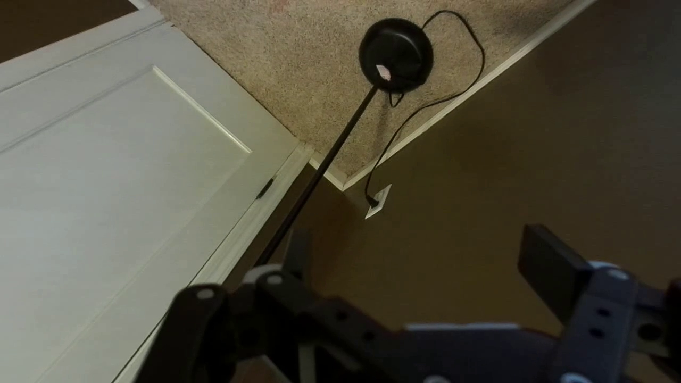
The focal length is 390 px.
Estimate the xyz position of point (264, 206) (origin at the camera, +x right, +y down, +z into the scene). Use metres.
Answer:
(-0.242, 0.037, 1.192)

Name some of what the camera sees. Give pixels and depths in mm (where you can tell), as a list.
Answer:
- pole (320, 175)
- wall outlet (380, 198): 1108 mm

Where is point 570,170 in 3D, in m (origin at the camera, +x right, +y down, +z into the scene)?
(0.340, -0.035, 0.587)

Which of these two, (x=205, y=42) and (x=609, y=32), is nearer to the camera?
(x=609, y=32)

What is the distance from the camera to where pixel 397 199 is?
1010 millimetres

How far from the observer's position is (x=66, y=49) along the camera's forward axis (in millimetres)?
1032

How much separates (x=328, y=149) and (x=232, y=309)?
1320 millimetres

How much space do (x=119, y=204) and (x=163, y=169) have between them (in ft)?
0.492

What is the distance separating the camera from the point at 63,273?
2.626 feet

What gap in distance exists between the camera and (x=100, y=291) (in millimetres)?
827

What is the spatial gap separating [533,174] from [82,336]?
89.7 cm

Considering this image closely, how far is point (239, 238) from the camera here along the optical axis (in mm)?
1089

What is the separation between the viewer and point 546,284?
139mm

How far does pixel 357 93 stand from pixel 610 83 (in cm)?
74.0

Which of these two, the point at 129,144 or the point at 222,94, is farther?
the point at 222,94

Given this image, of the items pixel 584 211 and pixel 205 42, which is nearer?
pixel 584 211

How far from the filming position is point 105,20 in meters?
1.152

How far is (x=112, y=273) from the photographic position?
2.811 feet
